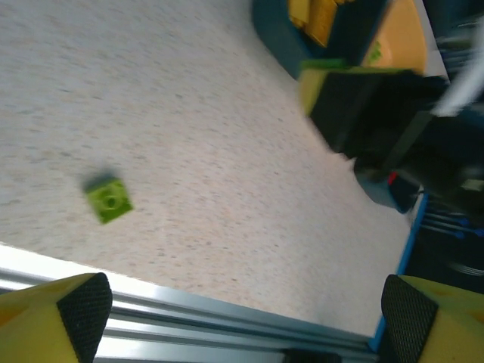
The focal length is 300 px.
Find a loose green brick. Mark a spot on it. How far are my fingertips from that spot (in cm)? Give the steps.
Where the fingertips would meet: pixel (245, 289), depth: about 9.3 cm
Loose green brick: pixel (110, 198), depth: about 26.2 cm
Ahead = object depth - fingertip depth = 26.2 - 9.3 = 16.9 cm
Right of the fingertips: about -11.9 cm
Down from the fingertips: about -1.9 cm
Straight-line distance = sqrt(ahead^2 + right^2 + down^2) = sqrt(16.9^2 + (-11.9)^2 + (-1.9)^2) = 20.8 cm
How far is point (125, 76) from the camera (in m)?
0.27
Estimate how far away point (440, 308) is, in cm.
6.7
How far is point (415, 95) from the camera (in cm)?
17.7
